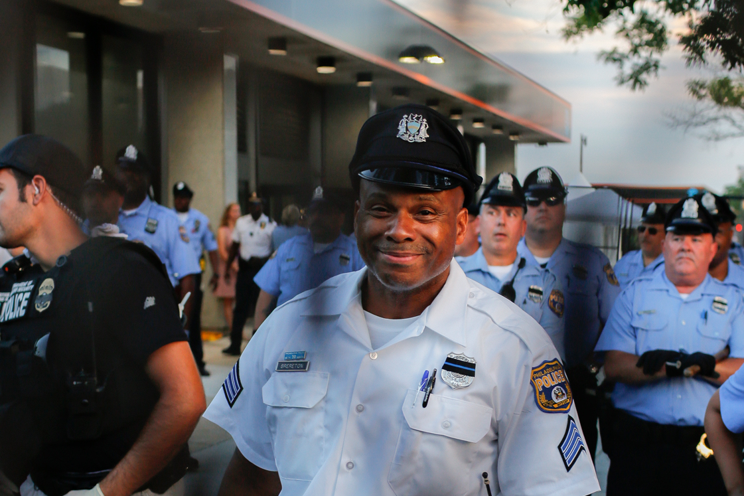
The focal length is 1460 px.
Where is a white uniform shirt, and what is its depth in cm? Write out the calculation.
Position in the image: (399, 447)
Endpoints: (247, 455), (574, 414)
Span in the image = sqrt((574 - 247)**2 + (455 - 414)**2) = 330 px
True span ~ 63.8 cm
Depth = focal length * true span / span in the image = 1460 * 63.8 / 330 = 282.3 cm
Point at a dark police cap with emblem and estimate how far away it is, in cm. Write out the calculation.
Position in the image: (414, 153)
Endpoints: (357, 141), (480, 175)
Span in the image = sqrt((480 - 357)**2 + (175 - 141)**2) = 128 px
True span ~ 23.1 cm
Depth = focal length * true span / span in the image = 1460 * 23.1 / 128 = 263.5 cm
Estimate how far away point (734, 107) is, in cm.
211.1
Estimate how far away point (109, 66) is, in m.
1.89
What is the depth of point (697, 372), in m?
5.05
